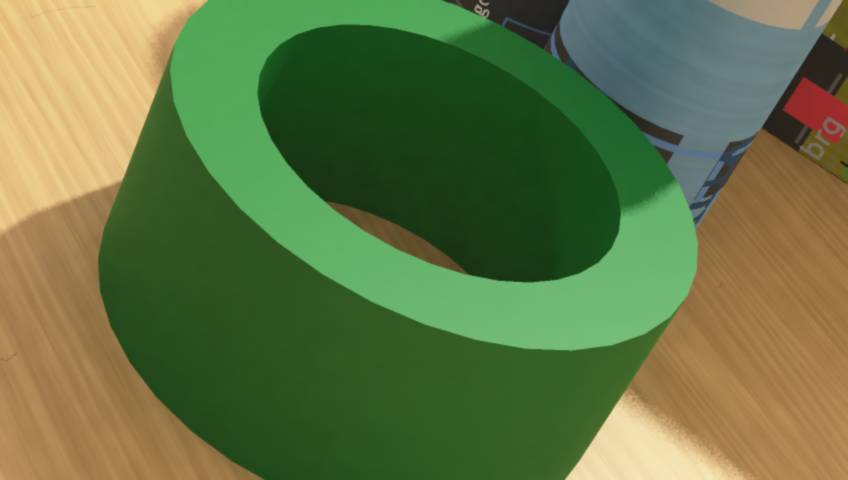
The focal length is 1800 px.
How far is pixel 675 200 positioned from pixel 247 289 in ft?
0.33

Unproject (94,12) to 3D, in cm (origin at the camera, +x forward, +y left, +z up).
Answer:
(42.4, 7.7, 5.3)

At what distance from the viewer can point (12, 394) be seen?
323 mm

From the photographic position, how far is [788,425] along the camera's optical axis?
1.342 ft

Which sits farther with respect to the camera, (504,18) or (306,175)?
(504,18)

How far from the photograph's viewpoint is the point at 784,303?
0.45m

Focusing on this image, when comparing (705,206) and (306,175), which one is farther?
(705,206)

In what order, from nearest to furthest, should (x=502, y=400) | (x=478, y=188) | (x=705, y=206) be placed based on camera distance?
(x=502, y=400), (x=478, y=188), (x=705, y=206)

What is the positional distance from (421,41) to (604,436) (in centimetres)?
9.2

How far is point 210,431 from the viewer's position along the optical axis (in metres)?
0.33

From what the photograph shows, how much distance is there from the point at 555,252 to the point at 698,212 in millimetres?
56

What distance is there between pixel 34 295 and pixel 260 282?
5.7cm

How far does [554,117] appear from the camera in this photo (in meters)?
0.38

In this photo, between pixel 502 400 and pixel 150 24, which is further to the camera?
pixel 150 24

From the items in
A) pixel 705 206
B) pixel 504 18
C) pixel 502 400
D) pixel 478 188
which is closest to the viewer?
pixel 502 400

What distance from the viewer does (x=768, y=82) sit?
39.7 centimetres

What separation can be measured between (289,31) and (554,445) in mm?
97

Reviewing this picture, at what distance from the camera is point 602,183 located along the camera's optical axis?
0.37 metres

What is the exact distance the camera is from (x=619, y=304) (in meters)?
0.33

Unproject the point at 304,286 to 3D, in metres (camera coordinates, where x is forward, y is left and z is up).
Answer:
(0.308, 0.020, -0.008)

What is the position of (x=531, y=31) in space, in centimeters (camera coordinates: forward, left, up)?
(45.8, -2.7, 5.3)

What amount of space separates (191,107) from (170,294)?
34 millimetres

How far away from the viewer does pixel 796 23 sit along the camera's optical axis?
0.39 m
